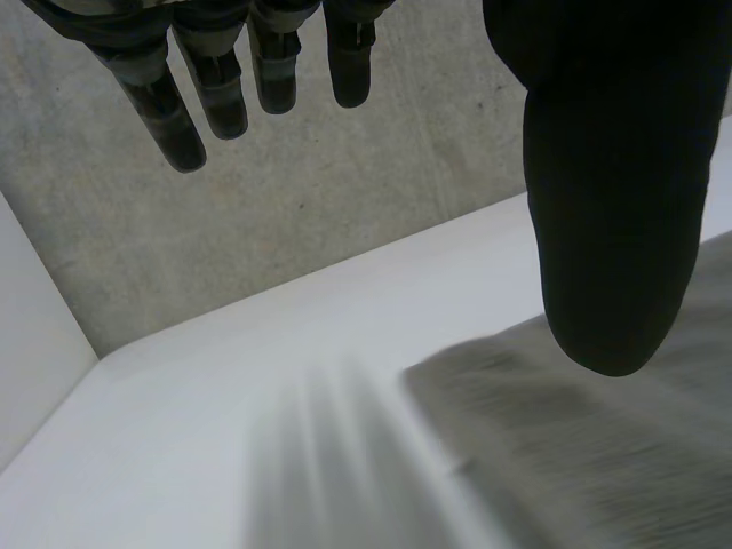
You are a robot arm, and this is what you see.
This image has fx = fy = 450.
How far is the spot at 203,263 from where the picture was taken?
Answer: The depth is 26.2 inches.
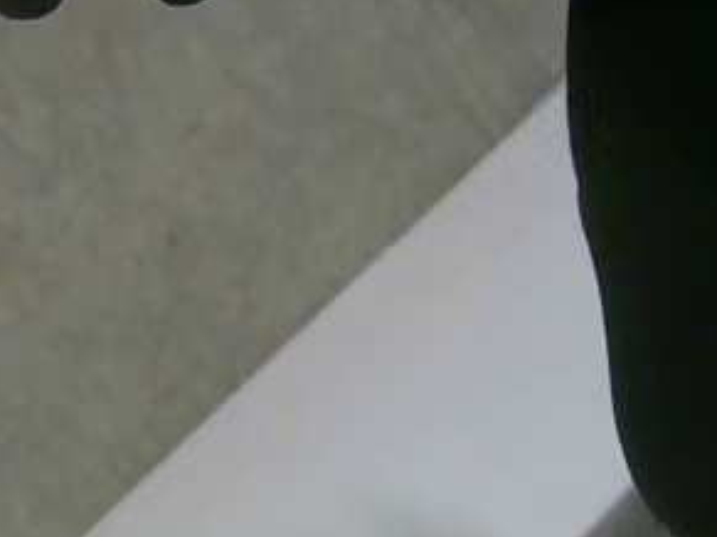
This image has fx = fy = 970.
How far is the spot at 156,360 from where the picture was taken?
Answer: The depth is 24.1 inches.
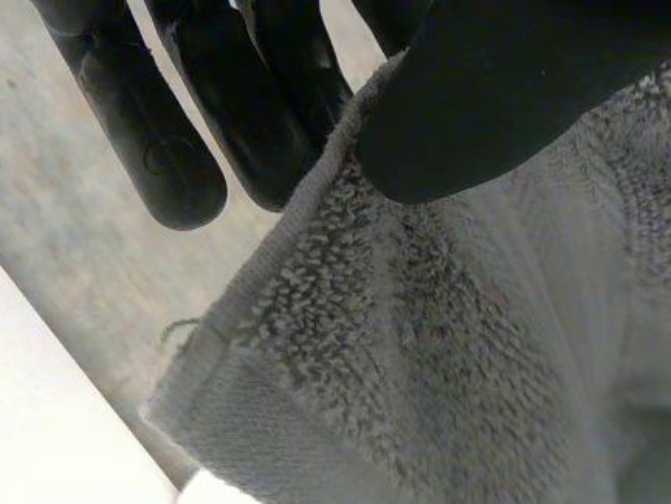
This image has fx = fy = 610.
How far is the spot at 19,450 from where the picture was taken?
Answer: The depth is 20.5 inches.
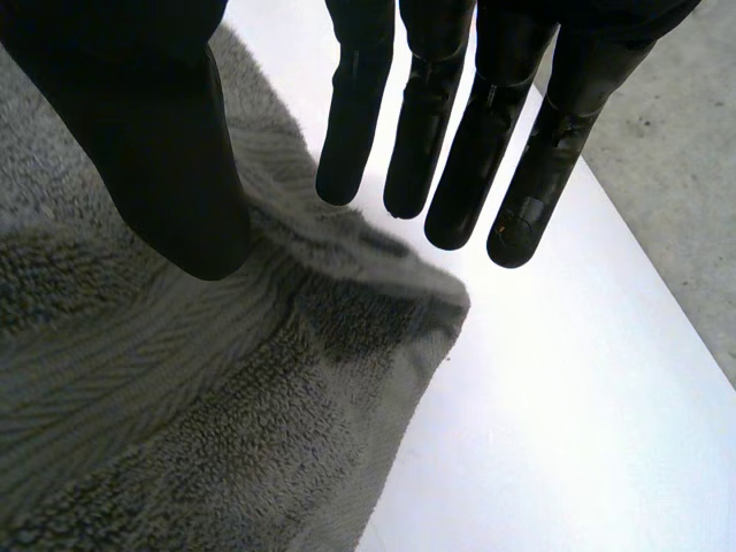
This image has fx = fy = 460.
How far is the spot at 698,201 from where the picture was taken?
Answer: The depth is 20.4 inches.
